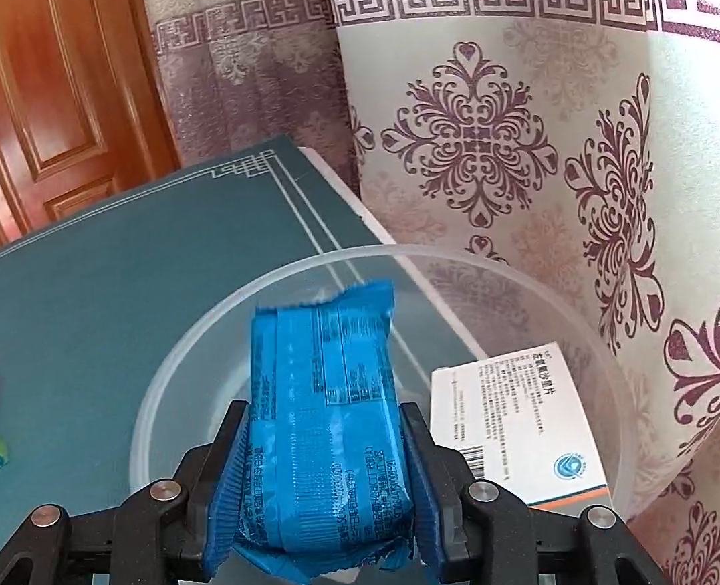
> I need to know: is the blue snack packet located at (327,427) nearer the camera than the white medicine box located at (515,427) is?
Yes.
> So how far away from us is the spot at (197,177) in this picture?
Maybe 47.7 cm.
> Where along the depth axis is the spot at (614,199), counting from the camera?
18.9 cm or so.
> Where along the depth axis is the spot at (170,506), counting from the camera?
Looks like 6.6 cm.
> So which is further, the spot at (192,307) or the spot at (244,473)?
Probably the spot at (192,307).
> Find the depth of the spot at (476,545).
The spot at (476,545) sits about 6.5 cm away.
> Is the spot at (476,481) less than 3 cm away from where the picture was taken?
No.
